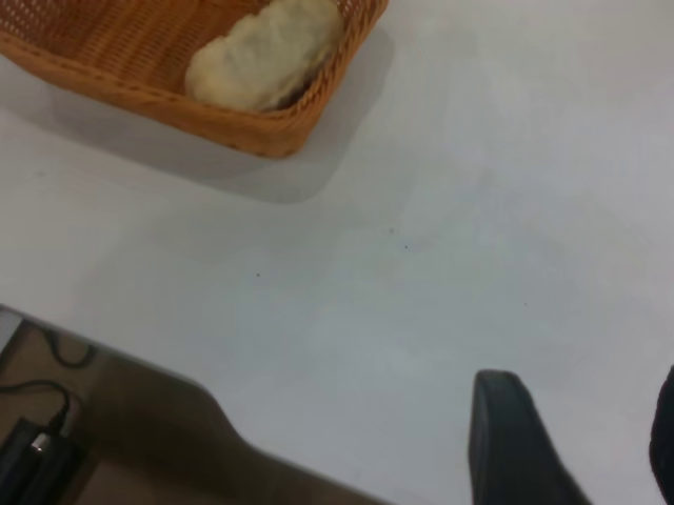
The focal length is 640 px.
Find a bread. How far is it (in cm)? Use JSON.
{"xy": [251, 68], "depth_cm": 46.8}
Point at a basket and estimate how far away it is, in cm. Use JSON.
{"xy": [122, 53], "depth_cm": 53.8}
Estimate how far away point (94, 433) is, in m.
1.205
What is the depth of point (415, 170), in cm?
50.2
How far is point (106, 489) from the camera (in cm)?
116.1
